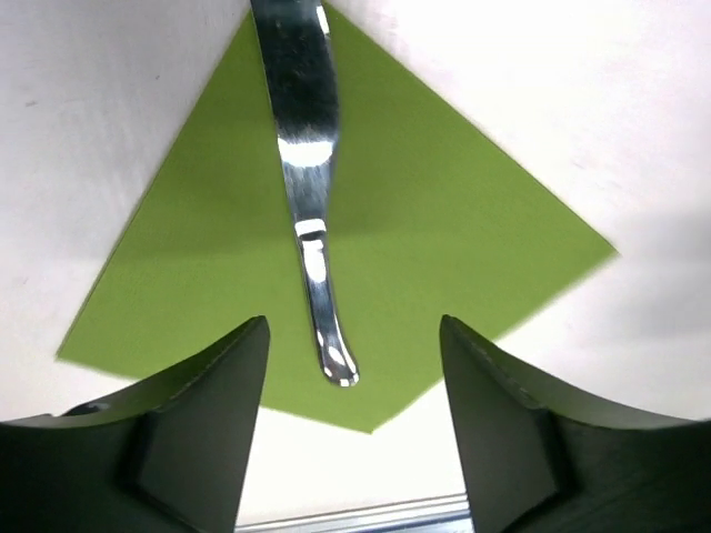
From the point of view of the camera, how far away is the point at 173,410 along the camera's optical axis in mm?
74

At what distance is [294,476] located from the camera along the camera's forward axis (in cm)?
34.9

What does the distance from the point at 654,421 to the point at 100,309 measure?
0.205m

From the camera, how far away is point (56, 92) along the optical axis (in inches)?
5.19

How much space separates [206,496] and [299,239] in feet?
0.372

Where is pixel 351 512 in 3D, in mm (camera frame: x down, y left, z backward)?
(233, 7, -423)

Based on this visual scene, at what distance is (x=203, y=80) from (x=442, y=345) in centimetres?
11.5

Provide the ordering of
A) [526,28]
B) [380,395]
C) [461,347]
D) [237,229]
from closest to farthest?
[461,347]
[526,28]
[237,229]
[380,395]

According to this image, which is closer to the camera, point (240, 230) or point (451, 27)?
point (451, 27)

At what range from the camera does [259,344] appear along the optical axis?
0.136m

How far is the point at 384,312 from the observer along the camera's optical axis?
22.7 centimetres

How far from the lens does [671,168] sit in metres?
0.194

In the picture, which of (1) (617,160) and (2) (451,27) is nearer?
(2) (451,27)

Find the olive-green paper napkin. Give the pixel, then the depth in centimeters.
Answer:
(446, 255), 20.7 centimeters

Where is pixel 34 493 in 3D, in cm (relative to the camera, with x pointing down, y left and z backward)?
(2.4, 3.6, -4.8)

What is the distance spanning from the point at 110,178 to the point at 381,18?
10.7cm

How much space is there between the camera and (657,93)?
0.550ft

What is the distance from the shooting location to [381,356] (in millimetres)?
254
